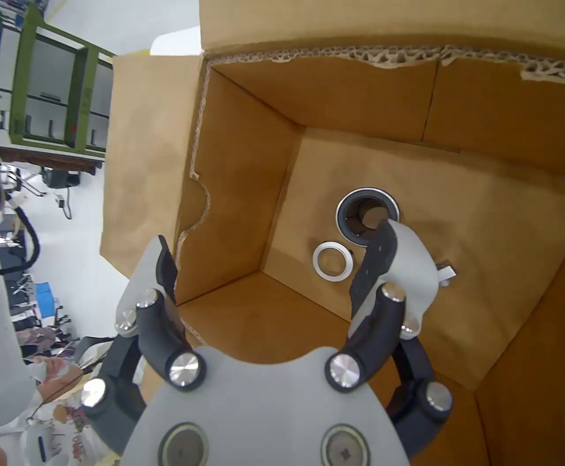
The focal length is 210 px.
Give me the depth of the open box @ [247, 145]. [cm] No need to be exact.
Close to 21 centimetres.
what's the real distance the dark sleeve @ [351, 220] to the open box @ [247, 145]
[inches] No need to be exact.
approx 5 inches
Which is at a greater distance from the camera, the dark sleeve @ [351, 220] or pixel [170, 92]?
The dark sleeve @ [351, 220] is further.
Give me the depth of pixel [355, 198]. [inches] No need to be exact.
Somewhere near 9 inches.
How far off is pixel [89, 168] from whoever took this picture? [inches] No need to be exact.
I'd say 77 inches.
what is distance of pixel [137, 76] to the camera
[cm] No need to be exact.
The camera is 18 centimetres from pixel [137, 76].
